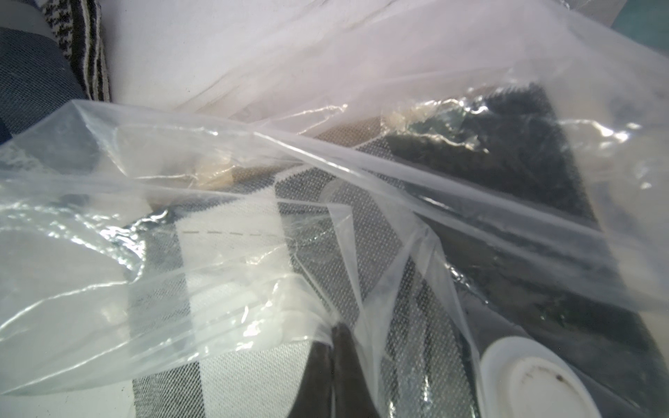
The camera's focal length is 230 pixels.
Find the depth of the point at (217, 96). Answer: roughly 28.2 cm
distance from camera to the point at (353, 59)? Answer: roughly 25.6 cm
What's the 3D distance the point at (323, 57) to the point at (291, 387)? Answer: roughly 29.6 cm
